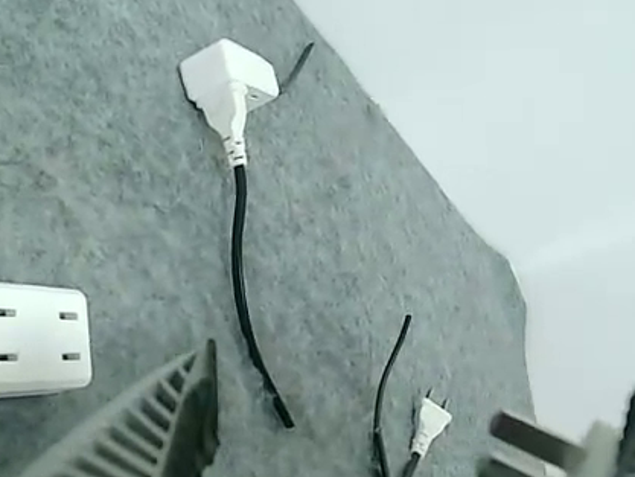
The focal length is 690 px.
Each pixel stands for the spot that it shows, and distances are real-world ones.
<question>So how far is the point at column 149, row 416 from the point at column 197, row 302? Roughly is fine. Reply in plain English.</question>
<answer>0.19 m or so.</answer>
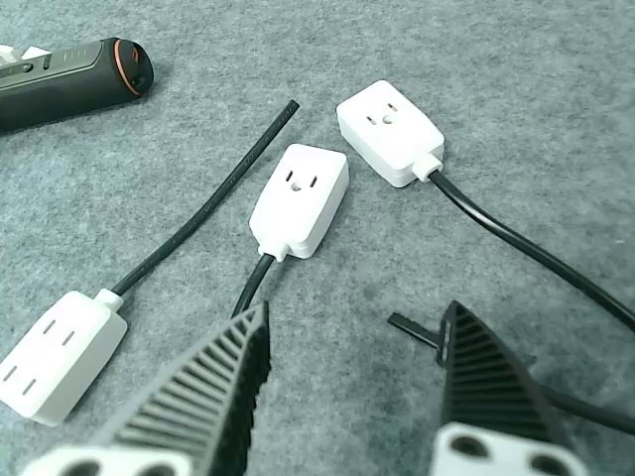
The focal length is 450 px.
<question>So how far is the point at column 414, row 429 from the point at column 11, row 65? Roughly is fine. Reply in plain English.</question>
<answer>0.29 m or so.</answer>
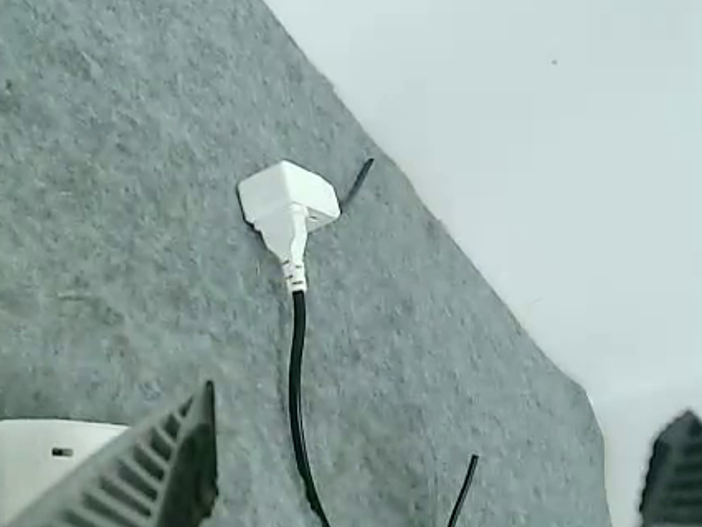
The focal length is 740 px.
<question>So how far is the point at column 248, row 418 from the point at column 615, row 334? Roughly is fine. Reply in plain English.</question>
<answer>0.49 m or so.</answer>
